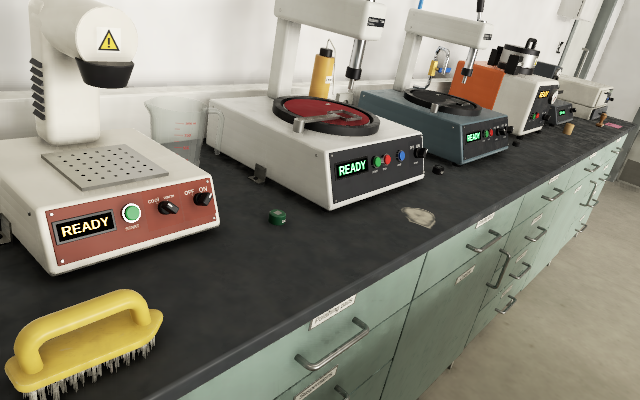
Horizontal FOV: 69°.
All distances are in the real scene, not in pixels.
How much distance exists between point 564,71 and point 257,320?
4486 mm

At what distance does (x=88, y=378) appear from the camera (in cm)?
50.7

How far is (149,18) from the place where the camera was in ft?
3.59

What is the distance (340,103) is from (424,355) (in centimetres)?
78.7

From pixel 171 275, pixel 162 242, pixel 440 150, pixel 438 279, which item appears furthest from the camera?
pixel 440 150

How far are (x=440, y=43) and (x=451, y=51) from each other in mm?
140

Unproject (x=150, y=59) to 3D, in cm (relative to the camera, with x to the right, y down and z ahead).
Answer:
(-41.0, -33.9, 113.6)

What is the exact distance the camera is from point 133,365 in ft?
1.75

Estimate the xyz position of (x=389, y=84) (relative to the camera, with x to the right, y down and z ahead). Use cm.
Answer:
(27.3, -45.3, 184.5)

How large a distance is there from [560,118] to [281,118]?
6.049 ft

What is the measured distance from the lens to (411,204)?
1113 mm

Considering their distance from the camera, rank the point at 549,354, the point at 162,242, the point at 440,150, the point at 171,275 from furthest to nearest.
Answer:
the point at 549,354
the point at 440,150
the point at 162,242
the point at 171,275

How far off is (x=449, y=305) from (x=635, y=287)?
209.7cm

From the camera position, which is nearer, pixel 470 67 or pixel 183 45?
pixel 183 45

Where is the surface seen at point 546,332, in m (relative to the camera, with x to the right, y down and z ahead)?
(1.079, 0.631, 2.241)

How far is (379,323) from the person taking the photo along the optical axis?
101.6 cm

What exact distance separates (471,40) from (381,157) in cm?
66.5

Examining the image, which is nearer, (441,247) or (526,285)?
(441,247)

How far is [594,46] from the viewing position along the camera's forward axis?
4.40 meters

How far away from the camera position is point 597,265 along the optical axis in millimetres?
3014

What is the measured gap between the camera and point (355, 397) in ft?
3.59

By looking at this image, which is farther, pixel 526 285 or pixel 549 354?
pixel 526 285

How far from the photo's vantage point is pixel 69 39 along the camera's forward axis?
2.141 ft
